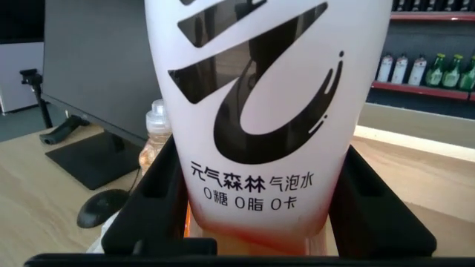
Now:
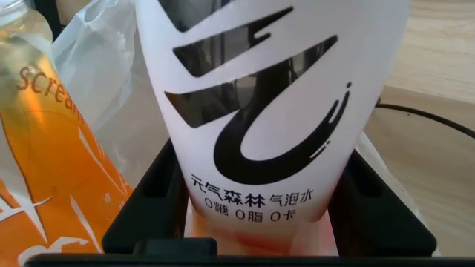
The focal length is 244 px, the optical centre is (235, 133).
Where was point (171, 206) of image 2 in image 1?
on the gripper
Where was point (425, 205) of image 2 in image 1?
[328, 233]
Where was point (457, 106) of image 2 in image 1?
hidden
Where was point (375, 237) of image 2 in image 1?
on the gripper
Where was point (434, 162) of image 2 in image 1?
hidden
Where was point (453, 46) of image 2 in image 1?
hidden
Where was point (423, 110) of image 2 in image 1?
hidden
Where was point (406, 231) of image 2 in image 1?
on the gripper
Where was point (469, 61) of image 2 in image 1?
hidden
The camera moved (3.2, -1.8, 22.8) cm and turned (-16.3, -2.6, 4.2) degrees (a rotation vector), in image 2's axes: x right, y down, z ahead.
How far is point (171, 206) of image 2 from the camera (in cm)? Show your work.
In image 1: it moves with the camera, so can't triangulate
Estimated depth ≈ 7.7 cm
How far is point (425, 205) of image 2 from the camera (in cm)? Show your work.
In image 1: (328, 233)
Lens distortion: small
With the camera's turn undone = (328, 233) rotated by (16.3, 2.6, -4.2) degrees = (339, 153)
Parallax in x = 339 - 425 = -86 px
Pixels from centre = 339 - 235 = 104 px
Depth = (focal length · move right - pixels from centre · move ahead) / parallax = (244 · 3.2 - 104 · 22.8) / (-86) = (780.8 - 2371.2) / (-86) = -1590.4 / (-86) = 18.5 cm
